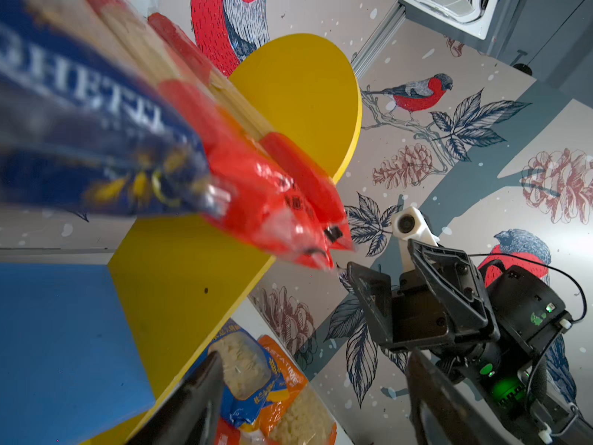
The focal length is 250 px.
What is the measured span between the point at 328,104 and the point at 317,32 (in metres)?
0.517

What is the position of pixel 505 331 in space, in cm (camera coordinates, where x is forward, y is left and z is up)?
(24.8, -21.9, -10.6)

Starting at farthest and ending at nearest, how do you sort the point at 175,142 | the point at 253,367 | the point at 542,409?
the point at 253,367 → the point at 542,409 → the point at 175,142

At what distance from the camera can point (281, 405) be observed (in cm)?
53.3

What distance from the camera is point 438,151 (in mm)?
649

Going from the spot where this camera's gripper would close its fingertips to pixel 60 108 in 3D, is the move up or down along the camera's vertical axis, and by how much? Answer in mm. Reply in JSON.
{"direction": "up", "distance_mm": 68}

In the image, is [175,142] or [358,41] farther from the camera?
[358,41]

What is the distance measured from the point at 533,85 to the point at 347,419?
0.957 meters

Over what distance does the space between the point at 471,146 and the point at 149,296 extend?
2.463 ft

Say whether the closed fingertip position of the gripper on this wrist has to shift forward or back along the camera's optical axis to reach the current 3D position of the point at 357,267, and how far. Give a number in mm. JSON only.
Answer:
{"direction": "forward", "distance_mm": 137}

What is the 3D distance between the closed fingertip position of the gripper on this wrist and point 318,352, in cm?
75.7

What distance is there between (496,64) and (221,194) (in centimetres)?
83.7

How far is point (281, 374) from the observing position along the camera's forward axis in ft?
1.843

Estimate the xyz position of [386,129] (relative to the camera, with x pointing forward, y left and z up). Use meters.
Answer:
(0.719, -0.267, 0.258)

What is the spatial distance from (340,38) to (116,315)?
2.526ft

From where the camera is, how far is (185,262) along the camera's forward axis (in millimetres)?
305

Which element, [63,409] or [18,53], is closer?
[18,53]

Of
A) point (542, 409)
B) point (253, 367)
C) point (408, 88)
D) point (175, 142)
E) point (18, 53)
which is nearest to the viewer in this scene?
point (18, 53)

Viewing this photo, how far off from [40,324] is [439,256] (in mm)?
399

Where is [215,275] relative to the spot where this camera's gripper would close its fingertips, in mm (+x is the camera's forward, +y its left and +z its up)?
(184, 93, -5)

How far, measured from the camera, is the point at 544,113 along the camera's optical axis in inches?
21.59

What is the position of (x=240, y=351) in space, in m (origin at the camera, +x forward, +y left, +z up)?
(0.535, 0.115, -0.250)

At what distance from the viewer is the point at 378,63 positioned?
2.455 ft

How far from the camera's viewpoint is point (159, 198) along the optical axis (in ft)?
0.228

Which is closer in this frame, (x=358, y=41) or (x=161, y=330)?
(x=161, y=330)

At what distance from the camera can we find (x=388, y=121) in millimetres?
718

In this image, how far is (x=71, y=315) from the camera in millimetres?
307
